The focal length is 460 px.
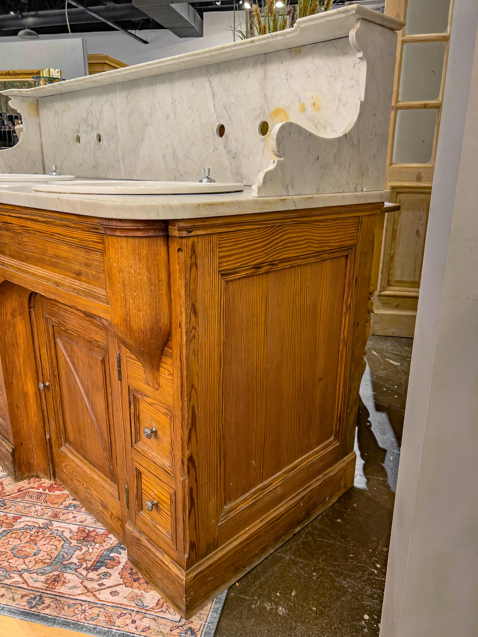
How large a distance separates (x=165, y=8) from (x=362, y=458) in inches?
253

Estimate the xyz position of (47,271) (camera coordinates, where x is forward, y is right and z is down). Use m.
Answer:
(1.23, -0.51, -0.12)

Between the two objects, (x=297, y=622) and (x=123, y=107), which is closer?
(x=297, y=622)

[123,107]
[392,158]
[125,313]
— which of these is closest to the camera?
[125,313]

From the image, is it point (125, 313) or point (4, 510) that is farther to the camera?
point (4, 510)

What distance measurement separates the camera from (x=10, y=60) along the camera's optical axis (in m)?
5.62

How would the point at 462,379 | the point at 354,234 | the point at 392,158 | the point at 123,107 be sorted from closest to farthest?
1. the point at 462,379
2. the point at 354,234
3. the point at 123,107
4. the point at 392,158

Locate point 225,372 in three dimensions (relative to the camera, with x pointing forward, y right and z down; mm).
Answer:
(1185, -34, 138)

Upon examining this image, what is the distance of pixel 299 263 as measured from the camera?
129cm

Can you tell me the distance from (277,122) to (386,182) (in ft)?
6.76

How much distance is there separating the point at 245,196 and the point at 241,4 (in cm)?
171

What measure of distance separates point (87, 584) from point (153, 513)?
0.31 meters

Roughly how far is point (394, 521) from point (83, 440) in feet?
3.70

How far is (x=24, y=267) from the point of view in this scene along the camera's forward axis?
1336 millimetres

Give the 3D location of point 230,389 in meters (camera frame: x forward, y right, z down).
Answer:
(1.21, -0.02, 0.19)

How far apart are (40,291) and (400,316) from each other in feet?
8.98

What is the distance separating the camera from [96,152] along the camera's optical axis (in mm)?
2396

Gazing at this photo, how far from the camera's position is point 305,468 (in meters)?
1.55

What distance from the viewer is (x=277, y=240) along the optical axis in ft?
3.91

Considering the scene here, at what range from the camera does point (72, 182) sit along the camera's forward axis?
67.4 inches

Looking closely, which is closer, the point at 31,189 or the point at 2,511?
the point at 31,189

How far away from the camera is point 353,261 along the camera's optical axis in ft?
4.89

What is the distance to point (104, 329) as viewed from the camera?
130 centimetres
